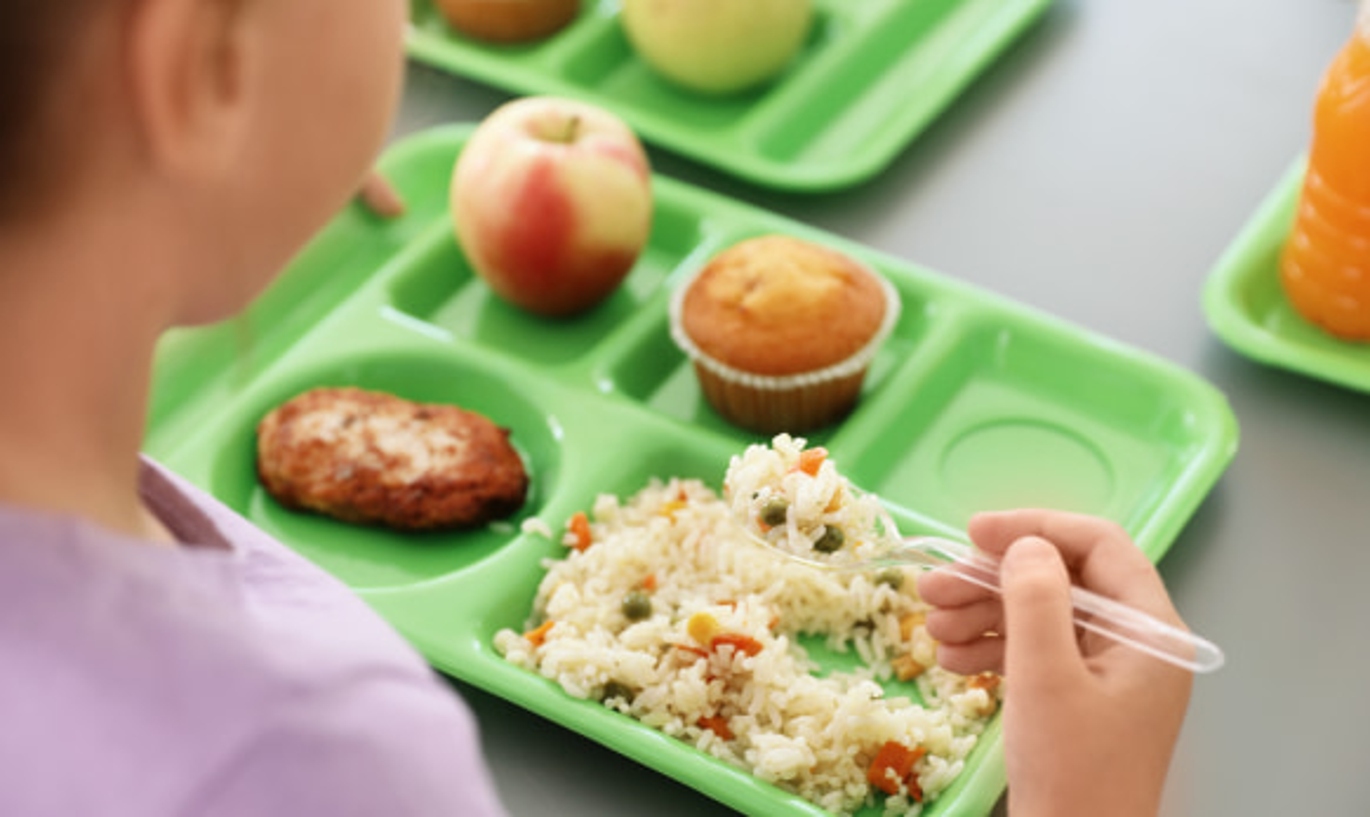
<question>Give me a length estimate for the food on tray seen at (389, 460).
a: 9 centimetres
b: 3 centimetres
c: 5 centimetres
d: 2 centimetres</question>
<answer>a</answer>
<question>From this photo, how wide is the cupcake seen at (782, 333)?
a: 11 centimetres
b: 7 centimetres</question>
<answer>b</answer>
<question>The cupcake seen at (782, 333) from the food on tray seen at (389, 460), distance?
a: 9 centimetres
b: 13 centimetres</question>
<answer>b</answer>
